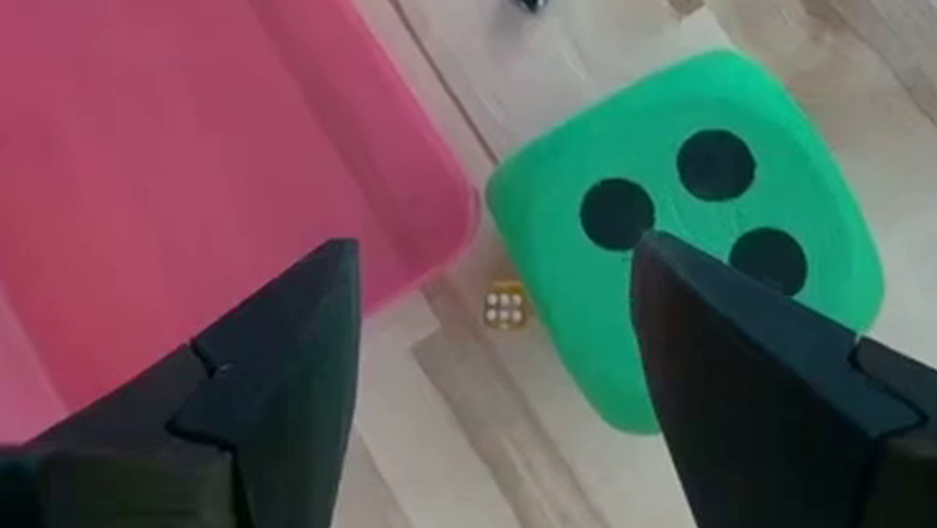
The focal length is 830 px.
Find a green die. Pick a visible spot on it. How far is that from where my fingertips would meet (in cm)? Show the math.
Where the fingertips would meet: pixel (513, 285), depth ≈ 10.9 cm
Green die: pixel (695, 160), depth ≈ 19.3 cm
Forward = object depth - fingertip depth = 19.3 - 10.9 = 8.4 cm
Right of the fingertips ≈ 5.1 cm
Down from the fingertips ≈ -1.5 cm
Straight-line distance = √(forward² + right² + down²) = √(8.4² + 5.1² + (-1.5)²) = 9.9 cm
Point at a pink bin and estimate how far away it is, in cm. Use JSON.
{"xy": [66, 99], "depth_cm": 30.8}
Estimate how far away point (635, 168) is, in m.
0.20
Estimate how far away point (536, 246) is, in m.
0.20
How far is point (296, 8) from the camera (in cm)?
29.6
